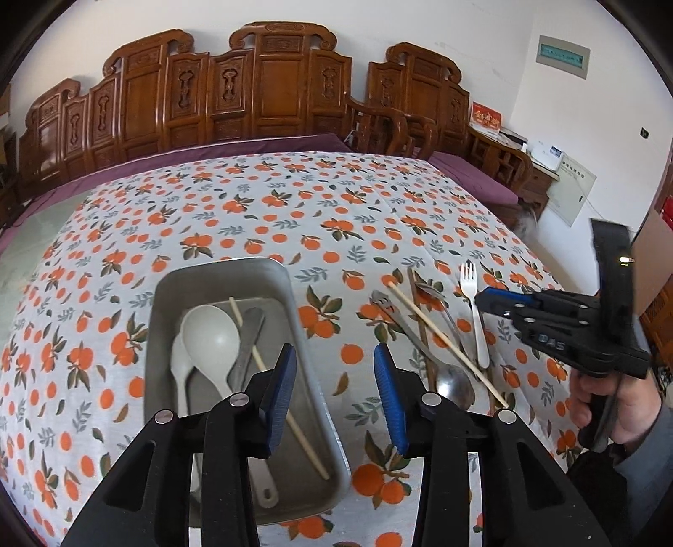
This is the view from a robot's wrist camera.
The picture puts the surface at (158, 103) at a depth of 77.3cm.
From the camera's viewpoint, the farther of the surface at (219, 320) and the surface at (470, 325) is the surface at (470, 325).
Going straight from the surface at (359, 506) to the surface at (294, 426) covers 8.3cm.
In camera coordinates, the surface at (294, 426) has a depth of 18.0cm.
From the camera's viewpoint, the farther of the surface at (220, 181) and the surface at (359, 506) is the surface at (220, 181).
